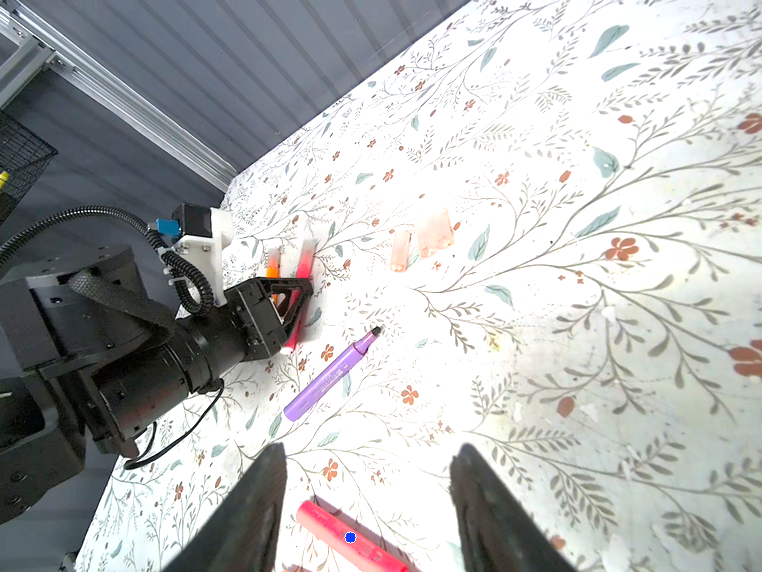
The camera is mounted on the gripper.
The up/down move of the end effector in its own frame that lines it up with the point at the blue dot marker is 15.1 centimetres down.
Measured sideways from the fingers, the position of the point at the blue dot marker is 1.1 centimetres to the left.
